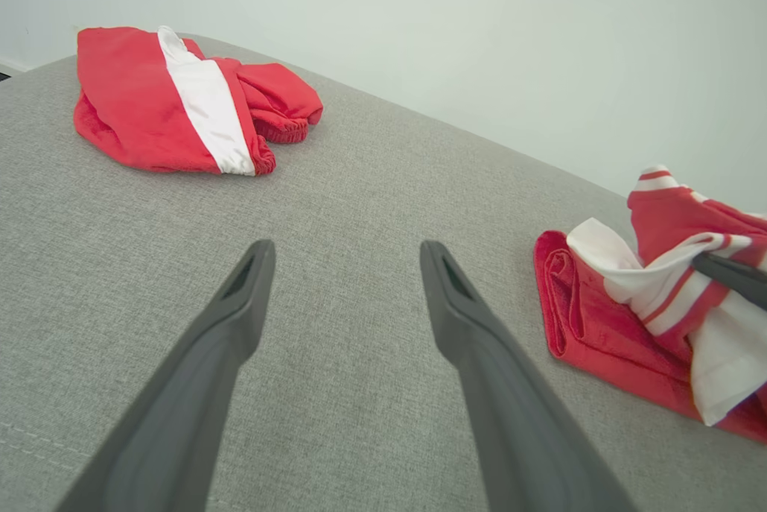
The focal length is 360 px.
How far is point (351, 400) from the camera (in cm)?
19.3
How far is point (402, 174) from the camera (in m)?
0.334
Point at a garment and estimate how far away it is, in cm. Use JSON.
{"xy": [181, 112], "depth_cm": 25.6}
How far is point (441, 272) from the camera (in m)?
0.090
